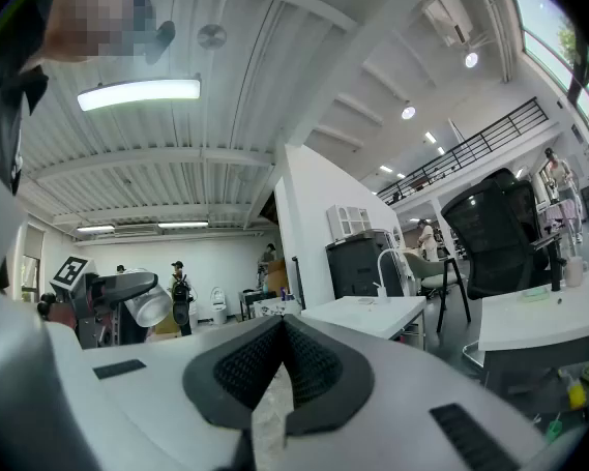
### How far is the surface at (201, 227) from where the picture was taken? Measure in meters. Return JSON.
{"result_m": 4.280}

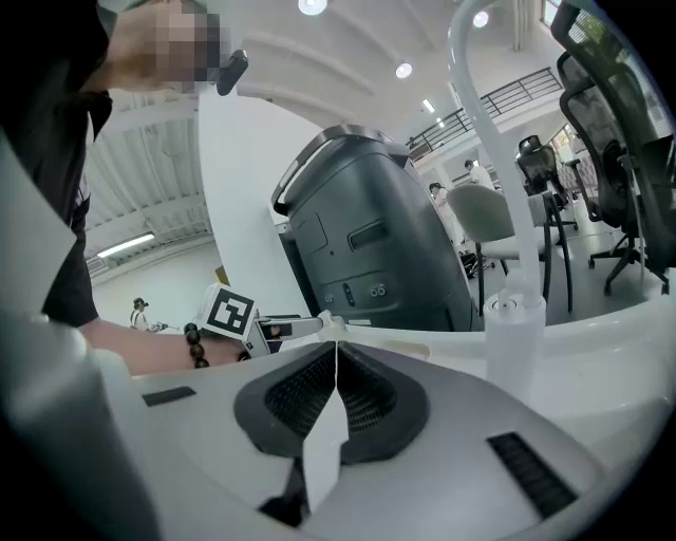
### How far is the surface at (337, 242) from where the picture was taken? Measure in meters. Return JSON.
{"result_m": 0.494}

